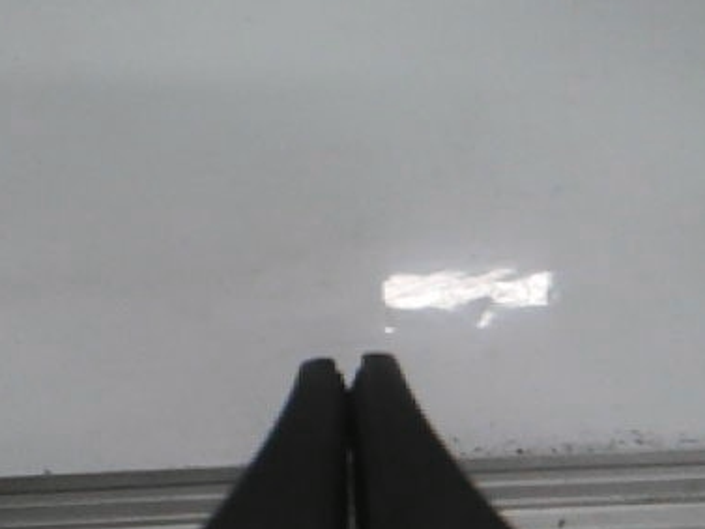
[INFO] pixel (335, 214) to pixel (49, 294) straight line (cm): 5.6
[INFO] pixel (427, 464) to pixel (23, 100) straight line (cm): 12.1
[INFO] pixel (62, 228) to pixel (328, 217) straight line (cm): 5.1
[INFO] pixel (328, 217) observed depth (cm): 17.7
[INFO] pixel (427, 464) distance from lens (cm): 8.8
